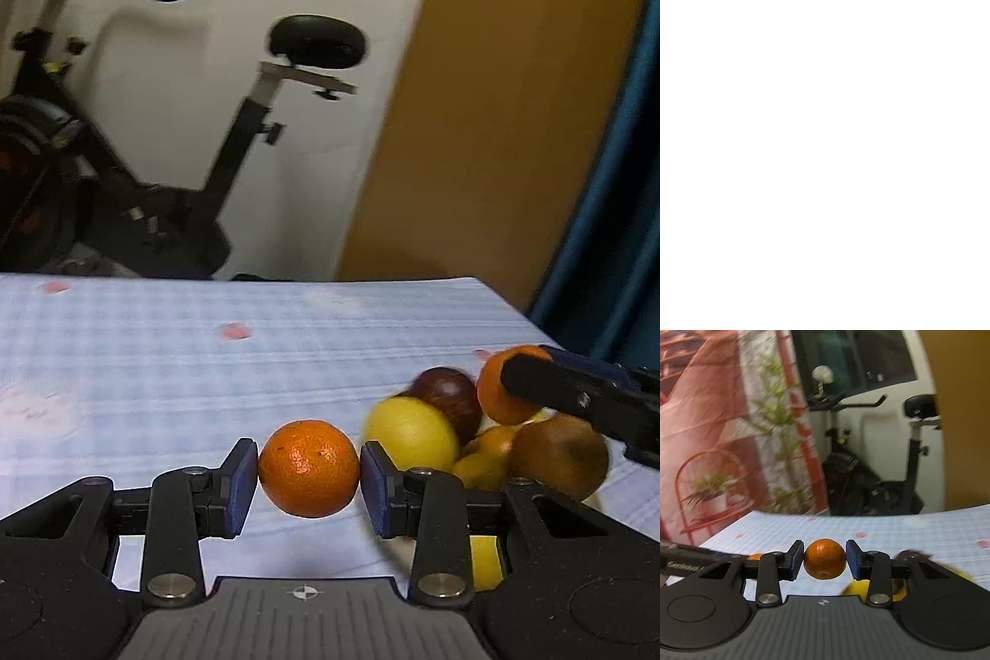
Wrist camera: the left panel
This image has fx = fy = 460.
distance from camera to the yellow lemon at (410, 434)? Answer: around 25.9 centimeters
Could you estimate how far the exercise bike at (118, 185) is from the camera? Answer: around 74.9 centimeters
Checking: how far is pixel (100, 405) from my camera right now? Answer: around 27.6 centimeters
Which is the more faraway one, the blue checked tablecloth at (131, 369) or the brown-red fruit at (557, 455)? Answer: the blue checked tablecloth
If you measured straight from the dark purple fruit at (447, 394) to the brown-red fruit at (557, 455) with a ruler, what would you get? Answer: around 8.9 centimeters
Where along the depth axis is the dark purple fruit at (447, 394), counting from the camera? Answer: around 29.6 centimeters
How far is the exercise bike at (118, 185) located from the yellow lemon at (410, 434)? Answer: around 73.0 centimeters
Camera-to-pixel (190, 313) range? Answer: around 39.7 centimeters
